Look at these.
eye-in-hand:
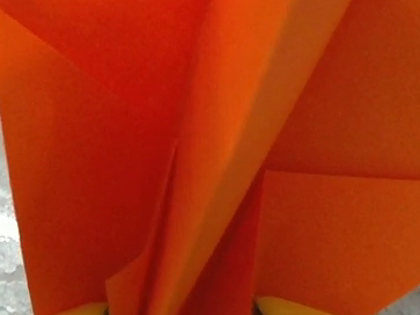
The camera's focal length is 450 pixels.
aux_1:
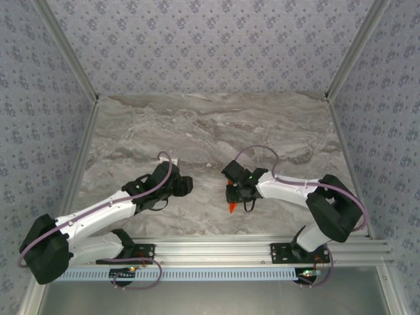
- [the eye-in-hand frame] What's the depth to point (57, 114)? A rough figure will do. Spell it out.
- Eight centimetres.
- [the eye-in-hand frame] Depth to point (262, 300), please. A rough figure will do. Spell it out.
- Nine centimetres.
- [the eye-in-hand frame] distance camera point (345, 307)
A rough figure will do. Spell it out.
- Nine centimetres.
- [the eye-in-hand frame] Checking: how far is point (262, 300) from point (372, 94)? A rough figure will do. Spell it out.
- Four centimetres.
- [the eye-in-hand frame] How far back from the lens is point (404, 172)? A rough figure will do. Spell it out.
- Nine centimetres.
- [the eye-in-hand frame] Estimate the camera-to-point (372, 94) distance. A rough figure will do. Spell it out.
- Eight centimetres.
